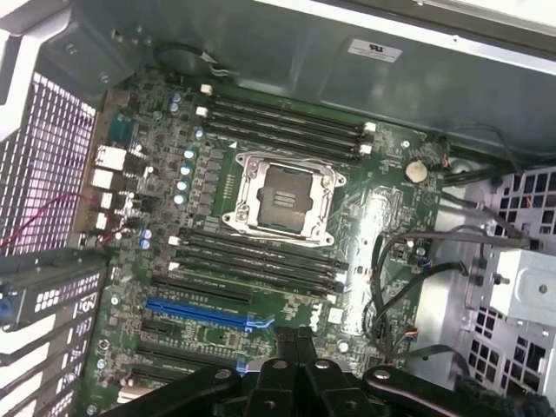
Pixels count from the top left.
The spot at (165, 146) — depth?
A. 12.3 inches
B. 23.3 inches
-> A.
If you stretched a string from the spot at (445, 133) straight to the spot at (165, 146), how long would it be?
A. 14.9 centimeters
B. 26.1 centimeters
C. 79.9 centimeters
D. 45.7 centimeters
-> B.
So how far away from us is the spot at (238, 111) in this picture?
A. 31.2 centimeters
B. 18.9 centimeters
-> A.
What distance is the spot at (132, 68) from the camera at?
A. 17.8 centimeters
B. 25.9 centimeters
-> B.
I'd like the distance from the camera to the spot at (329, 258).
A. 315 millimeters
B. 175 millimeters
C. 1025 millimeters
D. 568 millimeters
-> A.
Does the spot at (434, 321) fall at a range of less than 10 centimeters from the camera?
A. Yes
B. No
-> B.
